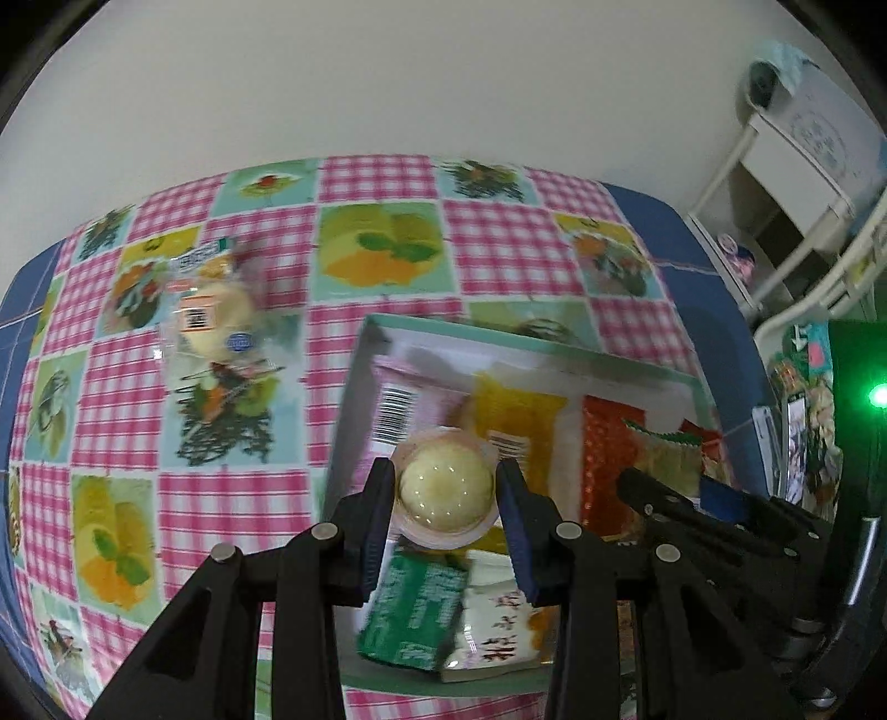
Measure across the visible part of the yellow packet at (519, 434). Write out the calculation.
Actual size: about 4.7 cm
Endpoints: (475, 426), (552, 441)
Size in the image = sqrt((552 - 475)^2 + (441 - 426)^2) = 78 px
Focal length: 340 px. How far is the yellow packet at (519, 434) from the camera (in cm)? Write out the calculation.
Distance from the camera = focal length * actual size / size in the image = 340 * 4.7 / 78 = 20.5 cm
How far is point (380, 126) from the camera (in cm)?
30.2
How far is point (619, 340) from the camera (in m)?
0.28
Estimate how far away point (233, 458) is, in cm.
19.5
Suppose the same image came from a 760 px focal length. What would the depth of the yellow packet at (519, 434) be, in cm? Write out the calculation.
Distance from the camera = focal length * actual size / size in the image = 760 * 4.7 / 78 = 45.8 cm
